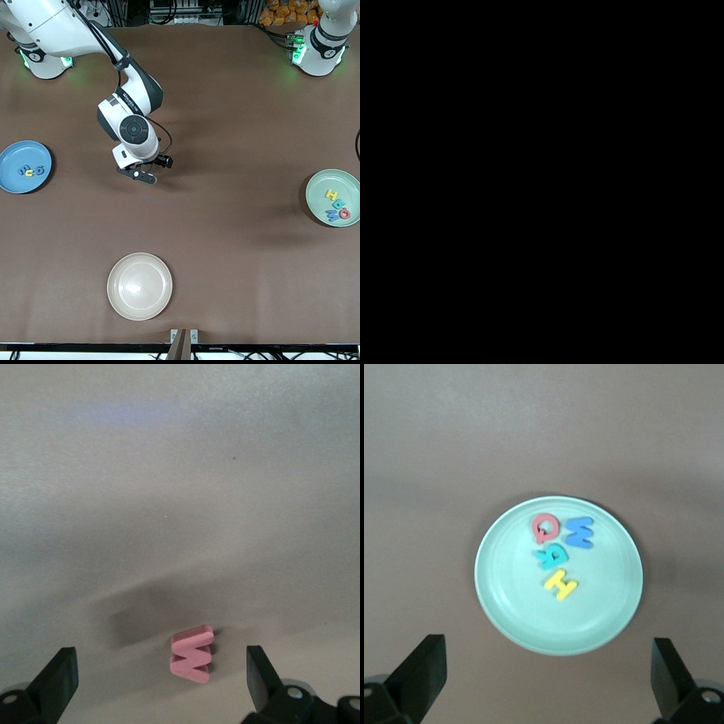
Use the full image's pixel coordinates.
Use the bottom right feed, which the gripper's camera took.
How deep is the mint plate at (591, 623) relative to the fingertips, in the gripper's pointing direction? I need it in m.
~0.272 metres
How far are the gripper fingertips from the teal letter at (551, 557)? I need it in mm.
~262 millimetres
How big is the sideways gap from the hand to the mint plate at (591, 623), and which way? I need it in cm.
3.5 centimetres to the right
